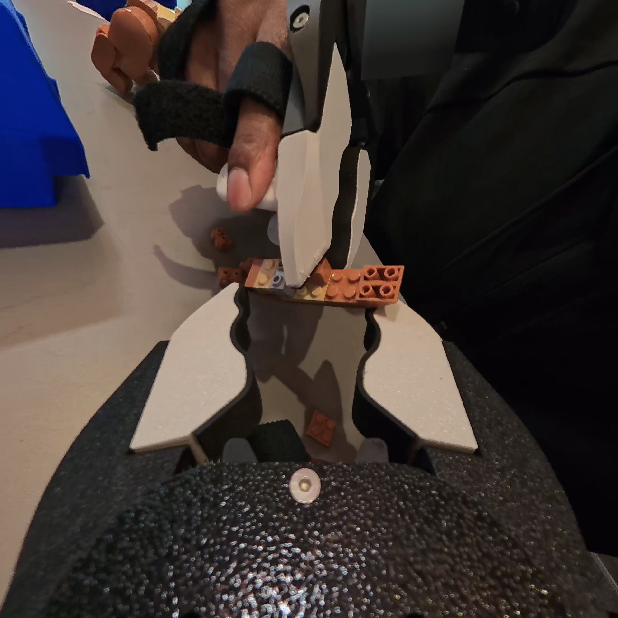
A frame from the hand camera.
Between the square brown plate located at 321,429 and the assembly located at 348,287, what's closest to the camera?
The assembly is closer.
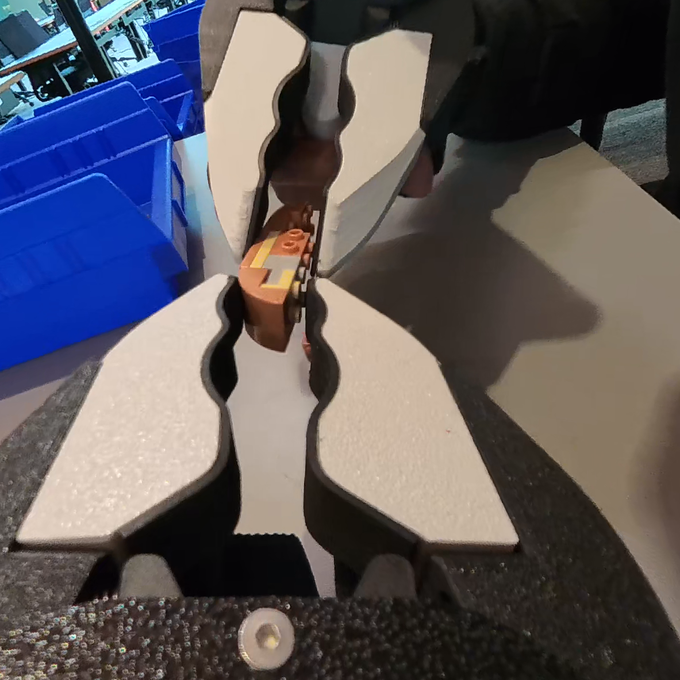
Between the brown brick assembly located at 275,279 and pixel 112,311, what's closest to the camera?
The brown brick assembly located at 275,279 is closer.
